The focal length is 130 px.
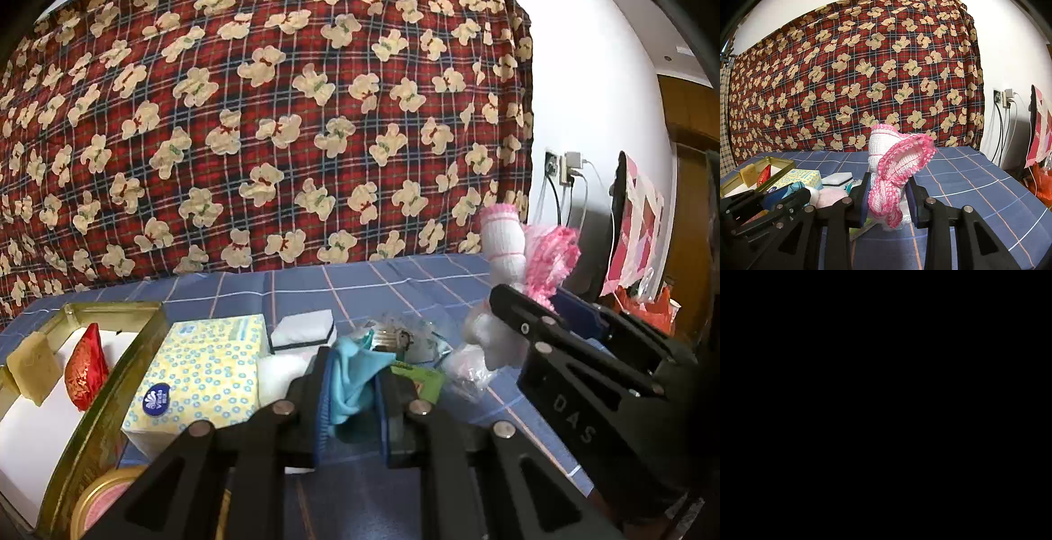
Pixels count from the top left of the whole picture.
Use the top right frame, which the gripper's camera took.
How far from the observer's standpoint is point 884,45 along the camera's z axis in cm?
38.9

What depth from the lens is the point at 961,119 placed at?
49.7 cm

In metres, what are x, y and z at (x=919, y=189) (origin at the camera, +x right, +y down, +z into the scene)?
(0.024, 0.036, 0.092)

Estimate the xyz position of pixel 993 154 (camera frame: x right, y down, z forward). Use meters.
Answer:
(0.621, 0.065, 0.549)

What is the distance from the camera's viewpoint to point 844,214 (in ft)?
0.209

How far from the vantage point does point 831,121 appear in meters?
0.470

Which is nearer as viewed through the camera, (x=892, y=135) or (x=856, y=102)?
(x=892, y=135)

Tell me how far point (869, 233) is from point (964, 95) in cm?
59.5

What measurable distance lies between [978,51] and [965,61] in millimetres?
95

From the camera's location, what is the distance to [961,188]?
257 mm

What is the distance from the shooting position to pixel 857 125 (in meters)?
0.491

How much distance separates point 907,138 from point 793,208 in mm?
129

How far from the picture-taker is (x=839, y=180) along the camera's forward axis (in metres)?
0.254

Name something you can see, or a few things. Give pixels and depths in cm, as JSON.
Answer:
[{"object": "pink puff", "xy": [832, 197], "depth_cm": 20.5}]

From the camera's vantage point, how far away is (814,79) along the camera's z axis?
0.397 metres

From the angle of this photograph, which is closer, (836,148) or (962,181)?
(962,181)

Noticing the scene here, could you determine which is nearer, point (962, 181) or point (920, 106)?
point (962, 181)

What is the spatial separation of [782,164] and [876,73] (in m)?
0.477
